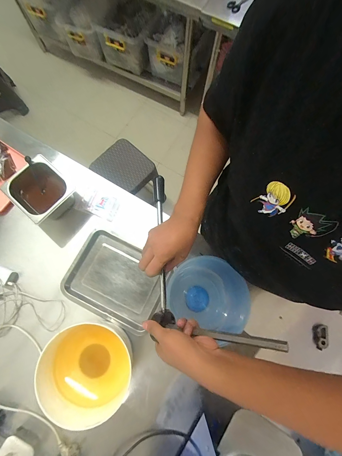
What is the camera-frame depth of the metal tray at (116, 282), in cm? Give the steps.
Edge pixels: (73, 260), (159, 308)
Actual span parallel to the image plane ≈ 31.4 cm
Span in pixels = √((159 − 73)² + (308 − 260)²) = 98 px
Focal length ≈ 220 px
Depth = focal length × actual span / span in pixels = 220 × 31.4 / 98 = 70.5 cm
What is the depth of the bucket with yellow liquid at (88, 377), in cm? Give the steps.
Edge pixels: (83, 322), (82, 430)
Actual span parallel to the image plane ≈ 28.4 cm
Span in pixels = √((83 − 82)² + (430 − 322)²) = 108 px
Depth = focal length × actual span / span in pixels = 220 × 28.4 / 108 = 57.9 cm
